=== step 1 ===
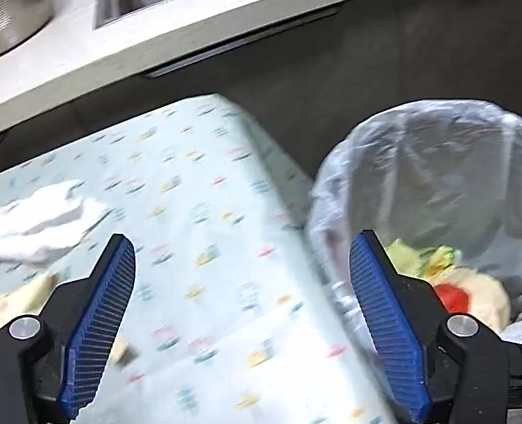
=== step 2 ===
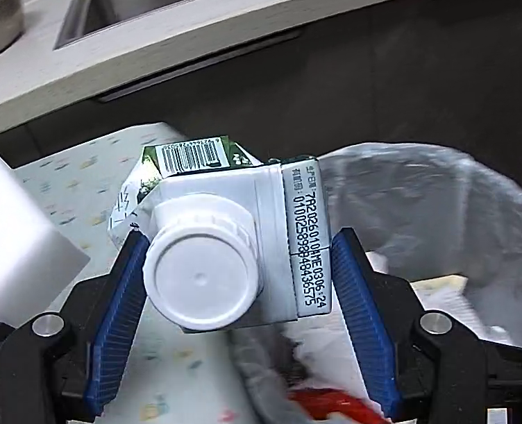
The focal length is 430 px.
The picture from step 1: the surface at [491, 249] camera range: 17.8 in
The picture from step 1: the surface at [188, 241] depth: 14.0 in
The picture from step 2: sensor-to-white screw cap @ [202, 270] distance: 3.8 in
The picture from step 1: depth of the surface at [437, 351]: 3.1 in
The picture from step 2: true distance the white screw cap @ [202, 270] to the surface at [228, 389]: 7.4 in
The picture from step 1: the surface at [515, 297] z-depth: 15.4 in
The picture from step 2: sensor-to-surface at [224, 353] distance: 10.8 in
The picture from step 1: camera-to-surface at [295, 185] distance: 23.6 in
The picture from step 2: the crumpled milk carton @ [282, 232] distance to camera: 4.5 in
